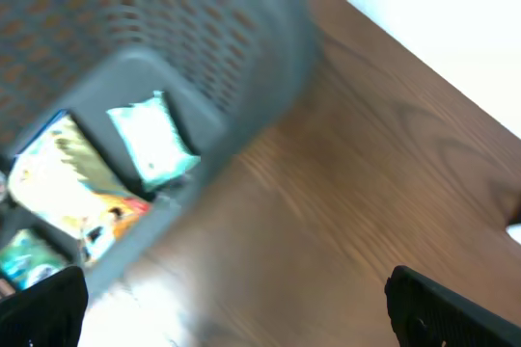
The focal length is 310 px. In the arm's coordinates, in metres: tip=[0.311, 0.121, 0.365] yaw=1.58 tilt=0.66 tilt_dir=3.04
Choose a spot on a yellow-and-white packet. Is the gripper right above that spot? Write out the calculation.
Yellow-and-white packet: at (68, 183)
Where the gripper would land: (210, 246)
Error right in the image ~ -0.172 m
Error up in the image ~ 0.075 m
Image right, in the arm's axes = (cos(yaw), sin(yaw)) = (cos(1.58), sin(1.58)) = (-0.009, 1.000)
Image up, in the arm's axes = (-sin(yaw), cos(yaw)) = (-1.000, -0.009)
Move = error right * image right + error up * image up = -0.172 * (-0.009, 1.000) + 0.075 * (-1.000, -0.009) = (-0.073, -0.173) m
New position = tip + move = (0.311, 0.121) + (-0.073, -0.173) = (0.238, -0.052) m
Length of the move = sqrt((-0.073)**2 + (-0.173)**2) = 0.188 m
Lined up (within 0.02 m)? 0.188 >= 0.02, so no
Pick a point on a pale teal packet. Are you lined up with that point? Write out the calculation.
Pale teal packet: at (151, 141)
Where the gripper would land: (210, 246)
Error right in the image ~ -0.084 m
Error up in the image ~ 0.140 m
Image right, in the arm's axes = (cos(yaw), sin(yaw)) = (cos(1.58), sin(1.58)) = (-0.009, 1.000)
Image up, in the arm's axes = (-sin(yaw), cos(yaw)) = (-1.000, -0.009)
Move = error right * image right + error up * image up = -0.084 * (-0.009, 1.000) + 0.140 * (-1.000, -0.009) = (-0.139, -0.085) m
New position = tip + move = (0.311, 0.121) + (-0.139, -0.085) = (0.172, 0.036) m
Length of the move = sqrt((-0.139)**2 + (-0.085)**2) = 0.163 m
Lined up (within 0.02 m)? 0.163 >= 0.02, so no
